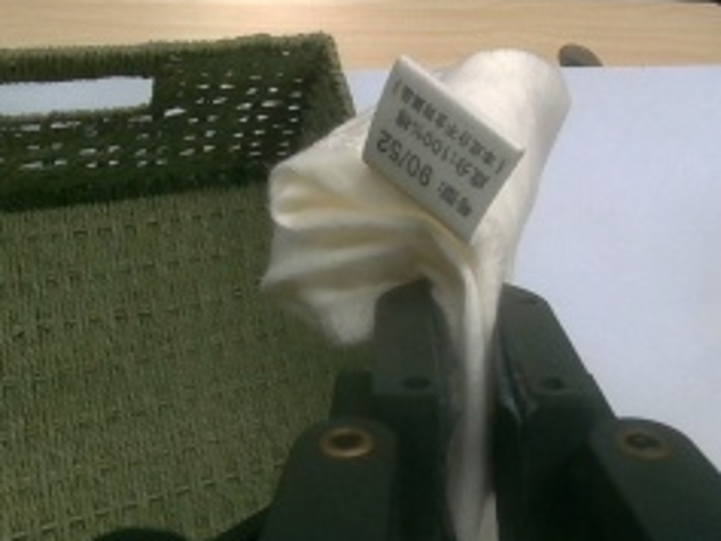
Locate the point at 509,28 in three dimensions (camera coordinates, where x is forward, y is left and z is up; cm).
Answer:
(59.6, -13.5, 21.7)

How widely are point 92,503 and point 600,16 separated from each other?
1.996ft

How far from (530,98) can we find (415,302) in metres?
0.052

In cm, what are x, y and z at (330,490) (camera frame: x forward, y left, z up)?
(6.3, 0.3, -2.1)

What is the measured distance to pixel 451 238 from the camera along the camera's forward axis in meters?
0.097

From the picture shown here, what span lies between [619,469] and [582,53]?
0.619 m

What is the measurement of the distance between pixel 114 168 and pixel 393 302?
1.022 ft

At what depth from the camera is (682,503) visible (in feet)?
0.191

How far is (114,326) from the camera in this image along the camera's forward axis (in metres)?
0.359

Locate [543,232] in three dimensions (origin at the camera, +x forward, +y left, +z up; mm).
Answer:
(482, -135, 28)

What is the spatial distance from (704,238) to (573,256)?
136mm

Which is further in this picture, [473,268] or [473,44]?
[473,44]

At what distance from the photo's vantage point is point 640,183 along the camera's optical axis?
0.534m

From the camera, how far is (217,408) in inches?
14.00

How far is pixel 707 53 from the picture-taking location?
2.209 ft

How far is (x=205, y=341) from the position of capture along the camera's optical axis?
0.369 m

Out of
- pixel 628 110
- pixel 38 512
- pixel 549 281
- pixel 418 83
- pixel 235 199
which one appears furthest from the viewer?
pixel 628 110

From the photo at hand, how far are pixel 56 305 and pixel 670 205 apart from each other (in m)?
0.459

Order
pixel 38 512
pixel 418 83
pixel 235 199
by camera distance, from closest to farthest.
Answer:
pixel 418 83 < pixel 38 512 < pixel 235 199

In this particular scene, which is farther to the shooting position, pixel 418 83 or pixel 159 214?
pixel 159 214

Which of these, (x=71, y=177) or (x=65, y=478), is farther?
(x=71, y=177)

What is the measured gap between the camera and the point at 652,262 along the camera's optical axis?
502mm

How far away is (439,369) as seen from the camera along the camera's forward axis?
0.083 m
